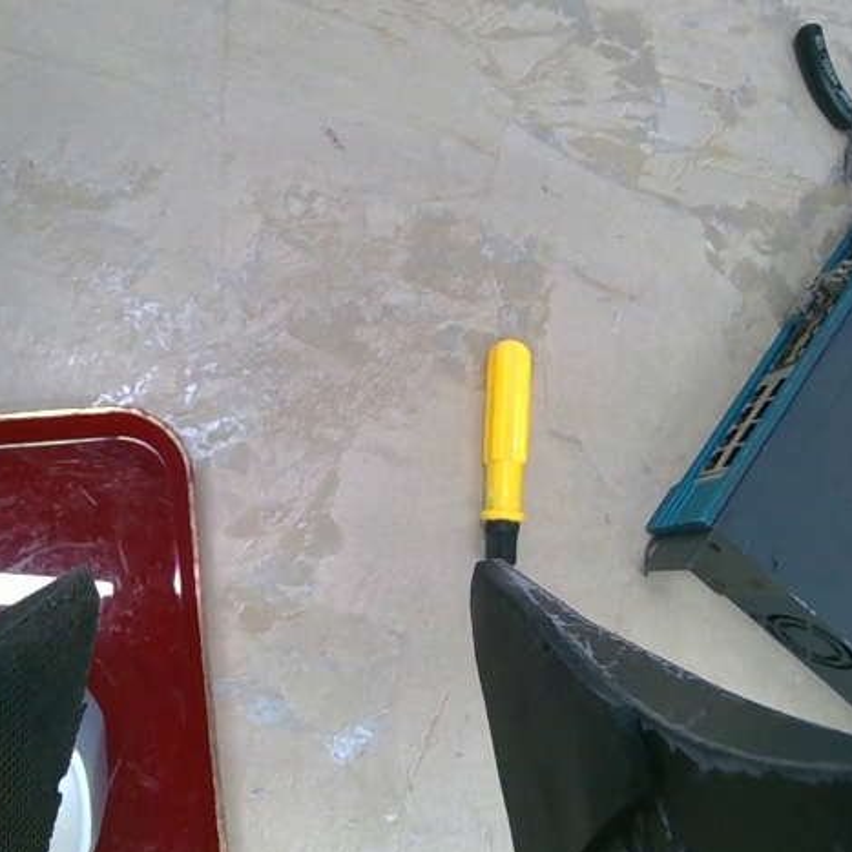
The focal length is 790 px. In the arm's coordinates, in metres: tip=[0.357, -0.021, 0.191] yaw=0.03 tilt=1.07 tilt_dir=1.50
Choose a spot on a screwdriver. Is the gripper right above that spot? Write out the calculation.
Screwdriver: pixel (509, 363)
Going straight down, the gripper lands at: (234, 605)
Gap right in the picture ~ 0.115 m
Gap up in the picture ~ 0.104 m
Picture right, in the arm's axes = (cos(yaw), sin(yaw)) = (cos(0.03), sin(0.03)) = (1.000, 0.030)
Picture up, in the arm's axes = (-sin(yaw), cos(yaw)) = (-0.030, 1.000)
Move = gap right * picture right + gap up * picture up = 0.115 * (1.000, 0.030) + 0.104 * (-0.030, 1.000) = (0.112, 0.107) m
New position = tip + move = (0.357, -0.021) + (0.112, 0.107) = (0.469, 0.086) m
Length of the move = sqrt(0.112**2 + 0.107**2) = 0.155 m
Lined up (within 0.02 m)? 0.155 >= 0.02, so no
